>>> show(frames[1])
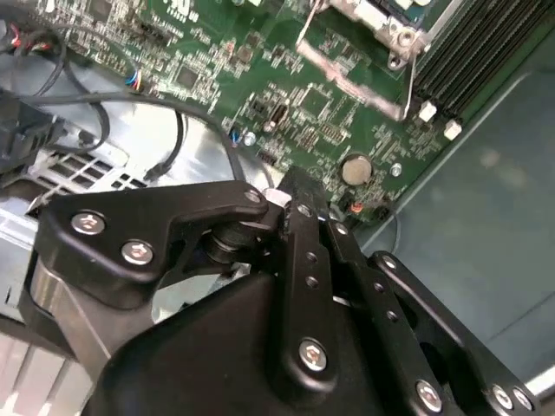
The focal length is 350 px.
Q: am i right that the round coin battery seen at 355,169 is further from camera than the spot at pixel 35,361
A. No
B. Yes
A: A.
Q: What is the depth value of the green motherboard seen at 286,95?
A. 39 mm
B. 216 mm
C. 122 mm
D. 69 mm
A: B.
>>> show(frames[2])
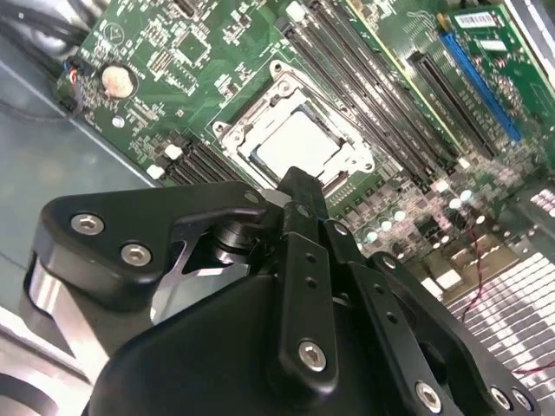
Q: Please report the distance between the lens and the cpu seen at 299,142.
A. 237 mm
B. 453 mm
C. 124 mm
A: A.
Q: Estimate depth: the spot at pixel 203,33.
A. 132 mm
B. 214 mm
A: B.
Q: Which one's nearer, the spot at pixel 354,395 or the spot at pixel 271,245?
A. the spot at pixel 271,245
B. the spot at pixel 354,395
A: B.
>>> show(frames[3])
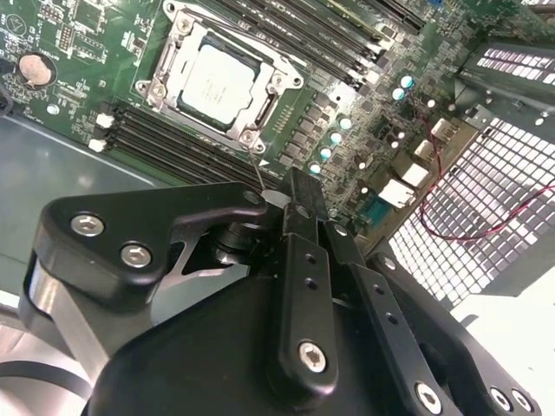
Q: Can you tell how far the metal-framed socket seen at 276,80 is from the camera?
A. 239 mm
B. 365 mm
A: A.
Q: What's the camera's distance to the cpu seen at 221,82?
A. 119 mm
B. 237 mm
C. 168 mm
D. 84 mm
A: B.
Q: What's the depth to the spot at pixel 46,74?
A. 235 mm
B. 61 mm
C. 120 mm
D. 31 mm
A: A.
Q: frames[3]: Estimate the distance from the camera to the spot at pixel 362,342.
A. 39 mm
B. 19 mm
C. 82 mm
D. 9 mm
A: C.
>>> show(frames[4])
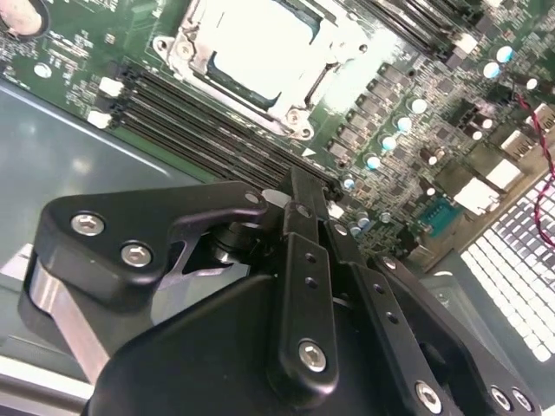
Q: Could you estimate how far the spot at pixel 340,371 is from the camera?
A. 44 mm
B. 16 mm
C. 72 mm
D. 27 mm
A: C.
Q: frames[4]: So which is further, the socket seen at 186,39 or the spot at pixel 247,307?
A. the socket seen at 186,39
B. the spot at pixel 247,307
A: A.
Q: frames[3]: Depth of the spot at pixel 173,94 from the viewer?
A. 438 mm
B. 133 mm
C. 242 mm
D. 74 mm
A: C.
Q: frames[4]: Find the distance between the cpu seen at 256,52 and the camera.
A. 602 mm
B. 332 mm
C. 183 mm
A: C.
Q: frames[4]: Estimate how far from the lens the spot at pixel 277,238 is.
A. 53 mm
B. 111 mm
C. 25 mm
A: B.
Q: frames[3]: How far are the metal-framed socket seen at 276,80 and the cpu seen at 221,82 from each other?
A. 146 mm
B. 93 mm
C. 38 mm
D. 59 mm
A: C.
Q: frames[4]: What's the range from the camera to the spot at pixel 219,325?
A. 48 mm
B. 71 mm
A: B.
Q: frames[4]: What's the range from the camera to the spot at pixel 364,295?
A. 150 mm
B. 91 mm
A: B.
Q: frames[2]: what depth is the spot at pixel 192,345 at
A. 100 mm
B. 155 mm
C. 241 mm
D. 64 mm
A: D.
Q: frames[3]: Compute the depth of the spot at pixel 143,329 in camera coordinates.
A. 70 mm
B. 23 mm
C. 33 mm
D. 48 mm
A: A.
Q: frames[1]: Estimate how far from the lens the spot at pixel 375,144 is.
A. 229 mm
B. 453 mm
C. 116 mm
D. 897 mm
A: A.
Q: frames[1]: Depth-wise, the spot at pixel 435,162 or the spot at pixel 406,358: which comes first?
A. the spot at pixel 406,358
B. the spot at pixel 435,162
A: A.
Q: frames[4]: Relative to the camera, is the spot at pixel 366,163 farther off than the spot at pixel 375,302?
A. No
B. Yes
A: B.
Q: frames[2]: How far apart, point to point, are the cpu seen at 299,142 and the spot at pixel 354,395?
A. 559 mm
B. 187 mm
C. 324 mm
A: B.
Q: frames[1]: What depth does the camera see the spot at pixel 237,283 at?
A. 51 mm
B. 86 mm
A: B.
